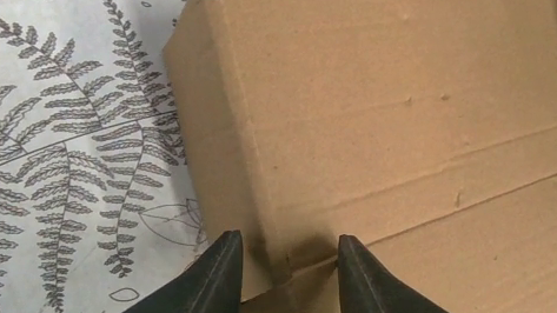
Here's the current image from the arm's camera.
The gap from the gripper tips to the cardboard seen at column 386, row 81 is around 2.4 inches.
